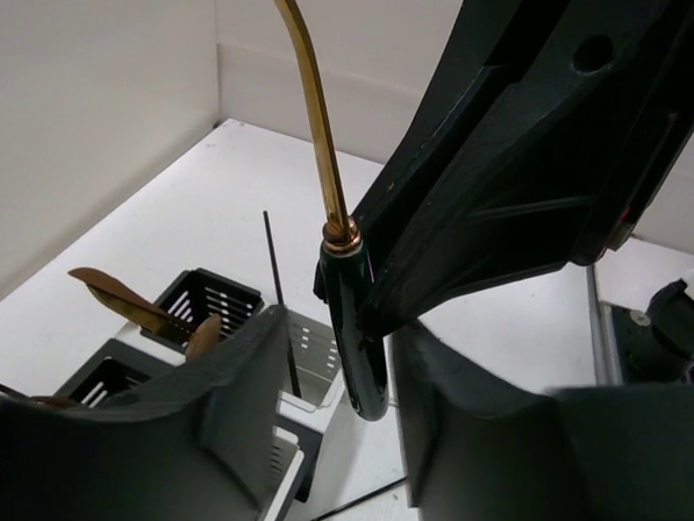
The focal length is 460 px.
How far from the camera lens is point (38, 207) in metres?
0.546

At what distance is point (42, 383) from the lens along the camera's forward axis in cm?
46.1

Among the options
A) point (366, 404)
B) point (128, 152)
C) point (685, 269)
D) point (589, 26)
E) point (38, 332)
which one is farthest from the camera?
point (685, 269)

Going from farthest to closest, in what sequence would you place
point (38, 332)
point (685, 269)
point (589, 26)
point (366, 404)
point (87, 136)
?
point (685, 269), point (87, 136), point (38, 332), point (366, 404), point (589, 26)

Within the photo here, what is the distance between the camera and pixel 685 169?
27.55 inches

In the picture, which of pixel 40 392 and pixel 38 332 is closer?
pixel 40 392

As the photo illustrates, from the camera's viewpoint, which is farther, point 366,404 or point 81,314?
point 81,314

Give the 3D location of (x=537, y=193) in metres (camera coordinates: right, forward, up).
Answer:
(0.052, 0.122, 0.018)

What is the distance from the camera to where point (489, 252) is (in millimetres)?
131

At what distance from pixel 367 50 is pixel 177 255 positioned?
44.5cm

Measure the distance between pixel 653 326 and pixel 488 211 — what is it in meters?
0.538

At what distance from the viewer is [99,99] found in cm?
58.2

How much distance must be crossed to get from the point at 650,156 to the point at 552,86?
0.134 feet

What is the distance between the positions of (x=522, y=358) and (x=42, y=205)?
0.622 m

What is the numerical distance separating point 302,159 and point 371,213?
0.746m

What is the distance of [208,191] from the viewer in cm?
72.6

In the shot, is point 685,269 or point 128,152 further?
point 685,269

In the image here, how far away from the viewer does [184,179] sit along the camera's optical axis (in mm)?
737

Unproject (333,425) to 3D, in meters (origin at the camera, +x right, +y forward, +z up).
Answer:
(-0.015, 0.474, -0.172)

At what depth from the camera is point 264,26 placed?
2.522 ft

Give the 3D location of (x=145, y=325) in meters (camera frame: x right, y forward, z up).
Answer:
(-0.166, 0.375, -0.053)

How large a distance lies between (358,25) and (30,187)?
1.704 feet

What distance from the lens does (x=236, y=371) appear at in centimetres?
8.9
